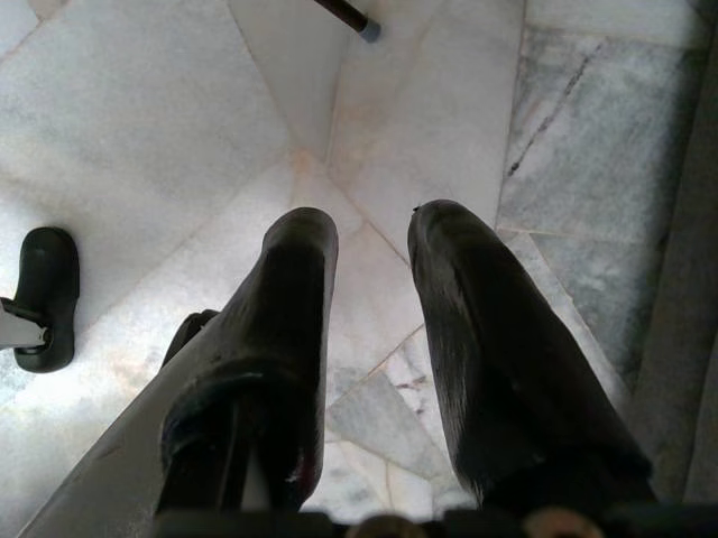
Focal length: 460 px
Guess how far the tiled floor at column 169, row 135 is from the lens. Measure in inches. Return JSON. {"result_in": 24.5}
How much distance separates the camera from the spot at pixel column 512, row 113? Measure in inches. Return JSON. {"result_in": 26.0}
What's the distance from my viewpoint to the spot at pixel column 681, row 369? Measure in inches. Return JSON. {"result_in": 21.9}
Could you tell me how far apart the tiled floor at column 169, row 135 and the spot at pixel column 33, row 414 really are? Measure in inches. Return JSON. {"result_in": 17.6}
What distance separates the spot at pixel column 137, row 288 from the camera? Measure in inches. Return JSON. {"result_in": 25.1}
